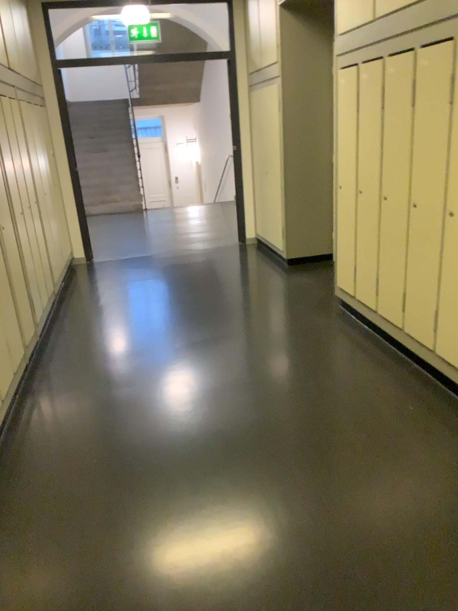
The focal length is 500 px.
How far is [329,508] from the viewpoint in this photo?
1.99 metres

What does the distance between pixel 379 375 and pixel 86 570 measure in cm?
192

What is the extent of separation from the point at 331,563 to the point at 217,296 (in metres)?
3.01

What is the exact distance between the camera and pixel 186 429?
259 centimetres

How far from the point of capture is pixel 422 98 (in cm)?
256

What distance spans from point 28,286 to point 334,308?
2337 mm

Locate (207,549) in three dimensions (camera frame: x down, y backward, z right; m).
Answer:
(0.92, -1.84, -0.08)

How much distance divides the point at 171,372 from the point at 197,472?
101 cm

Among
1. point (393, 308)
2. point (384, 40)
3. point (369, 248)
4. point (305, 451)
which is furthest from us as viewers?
point (369, 248)

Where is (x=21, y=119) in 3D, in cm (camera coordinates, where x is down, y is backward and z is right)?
(-134, -373, -154)

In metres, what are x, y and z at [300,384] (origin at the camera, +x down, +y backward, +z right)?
(0.50, -2.95, 0.43)

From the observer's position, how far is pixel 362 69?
3.17 metres

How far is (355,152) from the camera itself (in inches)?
135

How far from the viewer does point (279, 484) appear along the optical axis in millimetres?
2150

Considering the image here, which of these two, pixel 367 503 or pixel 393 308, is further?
pixel 393 308

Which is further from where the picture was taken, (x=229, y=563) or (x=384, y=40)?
(x=384, y=40)

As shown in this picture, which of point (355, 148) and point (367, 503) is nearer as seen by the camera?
point (367, 503)

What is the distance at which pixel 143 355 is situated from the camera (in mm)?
3463

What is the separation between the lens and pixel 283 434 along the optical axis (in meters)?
2.49

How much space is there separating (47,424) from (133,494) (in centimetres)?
81

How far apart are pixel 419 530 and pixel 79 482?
144 cm

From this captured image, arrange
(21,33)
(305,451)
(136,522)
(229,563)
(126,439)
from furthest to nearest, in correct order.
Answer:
1. (21,33)
2. (126,439)
3. (305,451)
4. (136,522)
5. (229,563)

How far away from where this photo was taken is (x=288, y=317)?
13.0ft
